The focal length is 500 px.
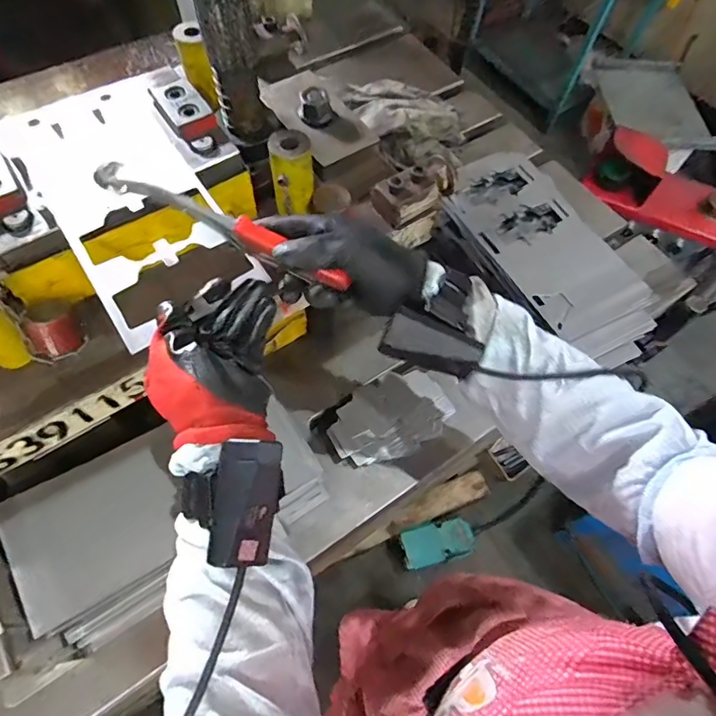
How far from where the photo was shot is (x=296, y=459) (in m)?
0.536

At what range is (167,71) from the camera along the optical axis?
1.662ft

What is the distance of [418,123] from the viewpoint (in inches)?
28.99

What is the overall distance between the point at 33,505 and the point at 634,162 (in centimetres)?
121.1

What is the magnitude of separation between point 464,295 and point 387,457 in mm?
240

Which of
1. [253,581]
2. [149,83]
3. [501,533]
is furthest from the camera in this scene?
[501,533]

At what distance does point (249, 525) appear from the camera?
27.6cm

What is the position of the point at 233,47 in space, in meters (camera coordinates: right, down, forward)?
(-0.111, -0.278, 0.443)

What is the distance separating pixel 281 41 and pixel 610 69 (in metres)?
2.190

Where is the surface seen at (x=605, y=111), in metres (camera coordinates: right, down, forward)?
(1.116, -1.109, 2.198)

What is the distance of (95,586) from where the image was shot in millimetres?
447

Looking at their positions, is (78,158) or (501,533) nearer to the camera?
(78,158)

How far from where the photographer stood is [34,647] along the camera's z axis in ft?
1.340

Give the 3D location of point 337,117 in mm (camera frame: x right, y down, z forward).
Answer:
(-24, -286, 585)

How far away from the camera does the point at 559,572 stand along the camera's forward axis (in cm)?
149.2

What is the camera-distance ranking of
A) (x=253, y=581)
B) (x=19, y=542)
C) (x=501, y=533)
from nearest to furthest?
(x=253, y=581)
(x=19, y=542)
(x=501, y=533)

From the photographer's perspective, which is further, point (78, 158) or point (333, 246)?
point (78, 158)

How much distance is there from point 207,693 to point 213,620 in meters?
0.035

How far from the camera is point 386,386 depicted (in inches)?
22.10

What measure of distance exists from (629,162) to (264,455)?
108.3 cm

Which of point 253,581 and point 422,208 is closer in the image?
point 253,581

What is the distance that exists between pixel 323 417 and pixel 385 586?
0.923 m

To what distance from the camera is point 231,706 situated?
275 mm
